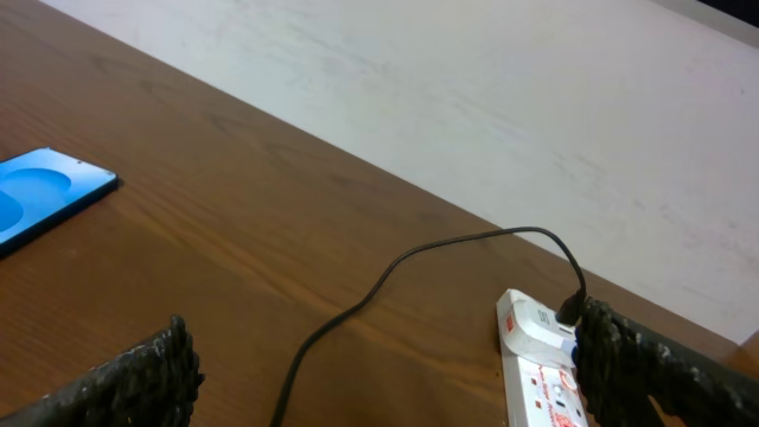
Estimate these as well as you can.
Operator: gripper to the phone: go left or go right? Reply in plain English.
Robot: I'd say left.
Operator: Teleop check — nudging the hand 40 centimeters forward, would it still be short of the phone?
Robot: No
